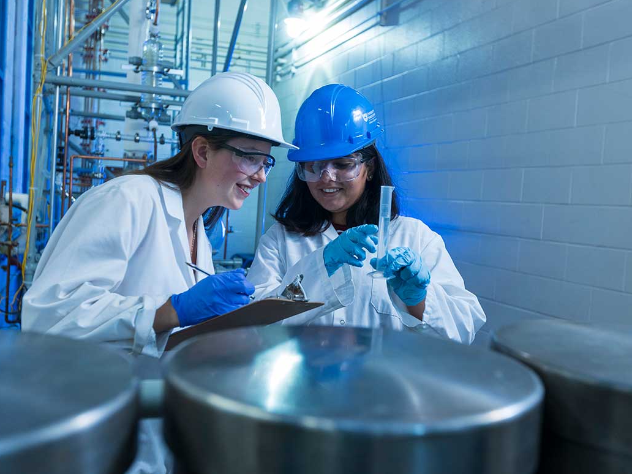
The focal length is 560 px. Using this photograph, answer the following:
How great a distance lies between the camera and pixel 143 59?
3.41m

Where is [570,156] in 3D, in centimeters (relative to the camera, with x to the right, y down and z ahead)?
(96, -30, 210)

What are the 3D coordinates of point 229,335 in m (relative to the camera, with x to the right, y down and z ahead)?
(-0.07, 0.08, 0.45)

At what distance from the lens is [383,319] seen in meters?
1.85

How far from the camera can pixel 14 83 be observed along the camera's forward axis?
13.4ft

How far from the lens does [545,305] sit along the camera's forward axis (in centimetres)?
220

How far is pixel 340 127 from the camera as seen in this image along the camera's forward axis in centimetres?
197

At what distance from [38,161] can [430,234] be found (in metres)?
1.99

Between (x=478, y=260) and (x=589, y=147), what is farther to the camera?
(x=478, y=260)

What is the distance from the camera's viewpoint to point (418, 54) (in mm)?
3154

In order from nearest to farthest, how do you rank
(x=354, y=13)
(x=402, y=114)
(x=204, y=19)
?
(x=402, y=114) → (x=354, y=13) → (x=204, y=19)

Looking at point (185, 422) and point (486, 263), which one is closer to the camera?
point (185, 422)

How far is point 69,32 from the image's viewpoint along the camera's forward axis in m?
5.22

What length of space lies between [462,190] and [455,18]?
877 mm

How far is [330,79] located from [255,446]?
14.2 feet

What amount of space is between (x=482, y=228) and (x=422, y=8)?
1362mm

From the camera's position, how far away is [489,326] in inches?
100.0

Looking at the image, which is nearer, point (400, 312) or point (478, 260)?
point (400, 312)

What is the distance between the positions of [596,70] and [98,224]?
1762 mm

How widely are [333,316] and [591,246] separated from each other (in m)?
0.98

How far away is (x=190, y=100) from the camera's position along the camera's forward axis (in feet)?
5.22

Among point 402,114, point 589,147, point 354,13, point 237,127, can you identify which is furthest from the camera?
point 354,13

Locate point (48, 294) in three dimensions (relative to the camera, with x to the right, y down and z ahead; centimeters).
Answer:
(-56, 12, 119)
